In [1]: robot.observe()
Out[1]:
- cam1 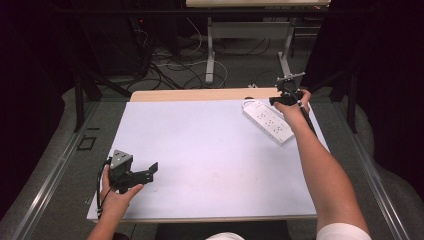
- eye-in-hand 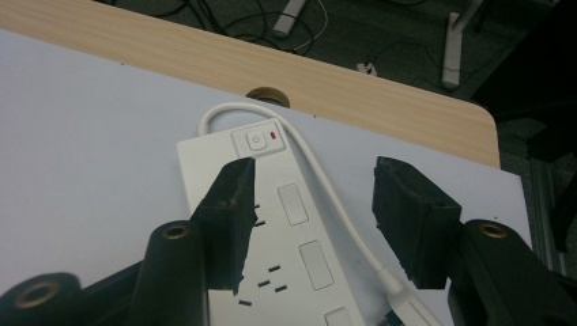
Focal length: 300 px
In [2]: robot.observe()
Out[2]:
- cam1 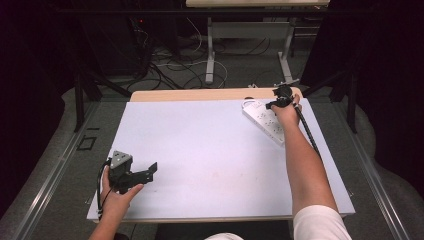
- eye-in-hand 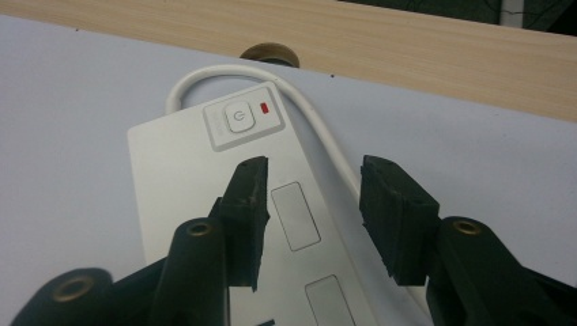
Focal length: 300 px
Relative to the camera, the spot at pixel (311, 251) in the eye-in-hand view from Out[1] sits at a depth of 20 cm.
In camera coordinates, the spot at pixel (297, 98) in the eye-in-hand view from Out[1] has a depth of 32 cm.
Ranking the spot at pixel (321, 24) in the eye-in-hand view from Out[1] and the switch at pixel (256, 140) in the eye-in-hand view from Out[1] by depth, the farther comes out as the spot at pixel (321, 24) in the eye-in-hand view from Out[1].
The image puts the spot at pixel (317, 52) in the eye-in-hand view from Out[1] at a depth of 125 cm.
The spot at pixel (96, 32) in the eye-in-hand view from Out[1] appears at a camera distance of 35 cm.
